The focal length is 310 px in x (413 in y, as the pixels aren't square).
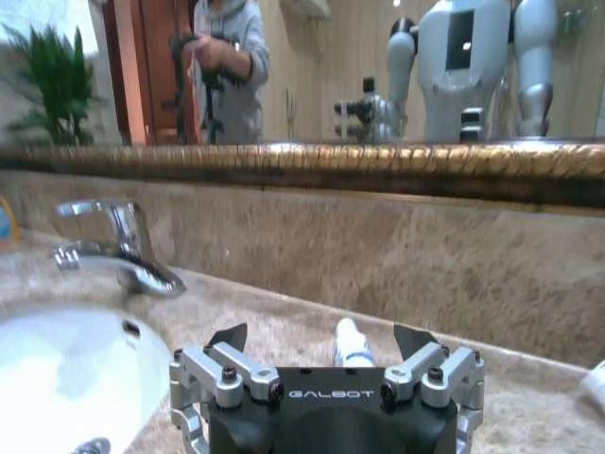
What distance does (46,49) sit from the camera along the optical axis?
92.1cm

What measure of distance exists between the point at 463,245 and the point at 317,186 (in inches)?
7.48

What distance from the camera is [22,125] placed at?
0.92 metres

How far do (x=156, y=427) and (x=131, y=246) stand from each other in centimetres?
27.7

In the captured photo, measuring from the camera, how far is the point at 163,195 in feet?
1.85

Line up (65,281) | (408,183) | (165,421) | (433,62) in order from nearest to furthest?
(165,421) < (408,183) < (65,281) < (433,62)

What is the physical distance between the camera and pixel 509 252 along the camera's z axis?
1.095 feet

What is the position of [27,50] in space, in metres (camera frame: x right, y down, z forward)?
(-0.847, -0.422, 0.939)

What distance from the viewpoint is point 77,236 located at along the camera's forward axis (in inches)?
28.23

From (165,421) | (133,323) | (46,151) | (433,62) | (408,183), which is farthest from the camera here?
(433,62)

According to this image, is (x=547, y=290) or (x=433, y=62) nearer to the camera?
(x=547, y=290)

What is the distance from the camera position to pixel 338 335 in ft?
1.10

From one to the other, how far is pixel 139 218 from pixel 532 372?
55.0 cm

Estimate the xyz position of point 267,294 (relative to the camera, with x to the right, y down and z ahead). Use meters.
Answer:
(-0.059, 0.072, 0.487)

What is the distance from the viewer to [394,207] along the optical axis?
1.250 feet

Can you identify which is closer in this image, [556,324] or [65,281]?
[556,324]

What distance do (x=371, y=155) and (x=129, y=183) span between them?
0.49 metres

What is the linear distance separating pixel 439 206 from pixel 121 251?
46.4 cm

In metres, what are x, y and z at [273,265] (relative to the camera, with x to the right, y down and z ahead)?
(-0.048, 0.037, 0.479)

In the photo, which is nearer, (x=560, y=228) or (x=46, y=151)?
(x=560, y=228)

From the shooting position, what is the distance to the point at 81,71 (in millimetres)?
974

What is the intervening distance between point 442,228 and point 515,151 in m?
0.09

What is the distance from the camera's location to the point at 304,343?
38.0 cm
